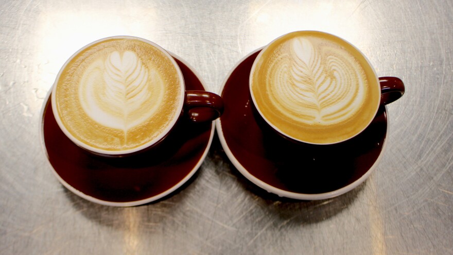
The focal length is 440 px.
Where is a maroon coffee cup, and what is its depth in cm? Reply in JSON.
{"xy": [178, 105], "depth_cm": 32.3}
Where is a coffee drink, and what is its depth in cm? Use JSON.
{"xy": [314, 88], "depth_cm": 33.3}
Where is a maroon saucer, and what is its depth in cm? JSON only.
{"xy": [134, 168], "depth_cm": 35.0}
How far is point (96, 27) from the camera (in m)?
0.448
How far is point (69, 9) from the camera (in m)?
0.454
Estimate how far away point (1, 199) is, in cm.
38.4
